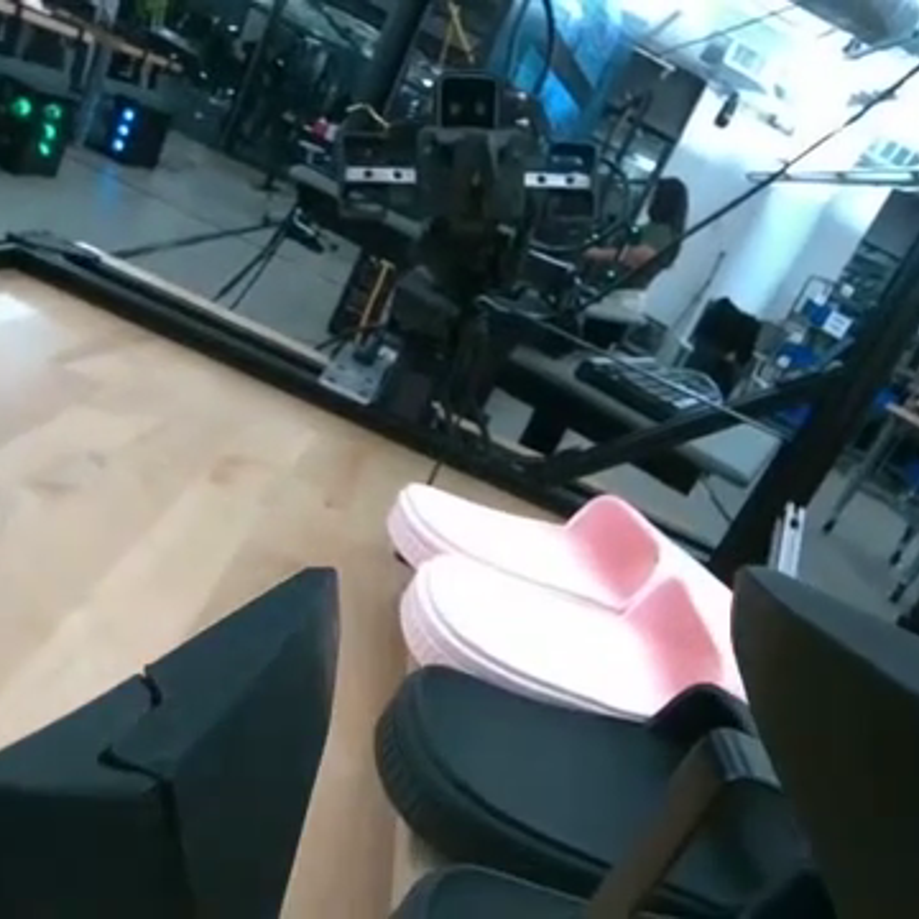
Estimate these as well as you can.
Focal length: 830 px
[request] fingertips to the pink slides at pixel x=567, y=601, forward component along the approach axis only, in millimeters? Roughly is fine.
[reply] The approach-axis offset between the TCP and the pink slides at pixel x=567, y=601 is 279 millimetres.
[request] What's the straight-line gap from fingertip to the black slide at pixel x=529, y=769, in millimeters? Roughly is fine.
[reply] The gap between the jaw tips and the black slide at pixel x=529, y=769 is about 191 millimetres.
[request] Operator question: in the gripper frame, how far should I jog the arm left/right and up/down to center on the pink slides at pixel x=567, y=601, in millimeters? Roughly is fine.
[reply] To line the gripper up with the pink slides at pixel x=567, y=601 in its own frame, it should move 38 millimetres to the right and 153 millimetres down.
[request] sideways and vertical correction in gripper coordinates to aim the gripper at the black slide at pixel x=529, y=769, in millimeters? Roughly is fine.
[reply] To line the gripper up with the black slide at pixel x=529, y=769 in its own frame, it should move 9 millimetres to the right and 137 millimetres down.
